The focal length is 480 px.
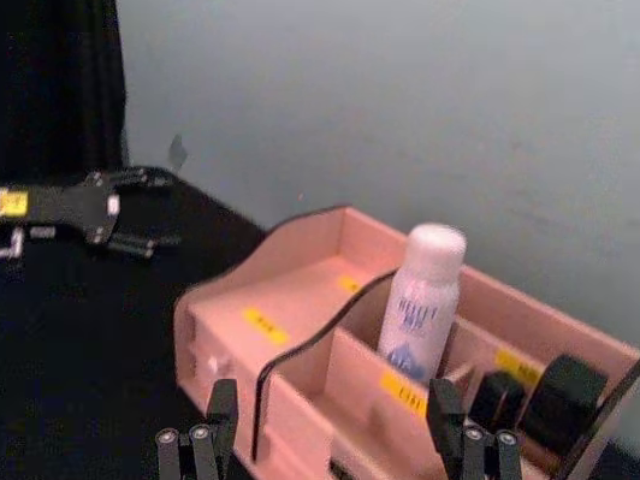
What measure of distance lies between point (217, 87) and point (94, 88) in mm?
350

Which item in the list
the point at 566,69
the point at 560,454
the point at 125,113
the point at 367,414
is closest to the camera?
the point at 560,454

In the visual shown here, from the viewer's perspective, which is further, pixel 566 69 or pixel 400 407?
pixel 566 69

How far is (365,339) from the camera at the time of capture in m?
0.375

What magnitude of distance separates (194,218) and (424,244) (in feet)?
1.679

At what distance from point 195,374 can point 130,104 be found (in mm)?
736

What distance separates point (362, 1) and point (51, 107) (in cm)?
68.4

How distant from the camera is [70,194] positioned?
408mm

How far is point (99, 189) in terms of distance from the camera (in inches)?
16.61

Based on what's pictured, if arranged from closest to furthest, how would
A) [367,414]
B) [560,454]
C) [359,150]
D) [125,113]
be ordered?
1. [560,454]
2. [367,414]
3. [359,150]
4. [125,113]

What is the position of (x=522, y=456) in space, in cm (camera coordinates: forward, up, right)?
(26.9, -12.4, 11.6)

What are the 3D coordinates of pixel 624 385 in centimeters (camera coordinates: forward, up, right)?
(26.7, -8.2, 17.2)

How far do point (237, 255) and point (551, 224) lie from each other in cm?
38.9

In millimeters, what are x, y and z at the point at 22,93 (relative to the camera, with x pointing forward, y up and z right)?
(850, 268, -544)

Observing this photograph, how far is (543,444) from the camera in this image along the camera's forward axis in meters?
0.259

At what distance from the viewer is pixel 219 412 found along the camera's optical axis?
144mm

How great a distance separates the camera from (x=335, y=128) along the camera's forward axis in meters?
0.579

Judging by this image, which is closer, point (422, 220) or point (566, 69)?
point (566, 69)

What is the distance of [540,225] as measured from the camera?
428mm

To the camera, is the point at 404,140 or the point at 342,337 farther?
the point at 404,140

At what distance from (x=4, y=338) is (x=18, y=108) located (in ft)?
1.933

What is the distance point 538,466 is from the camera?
0.864 feet

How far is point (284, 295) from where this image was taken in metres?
0.412
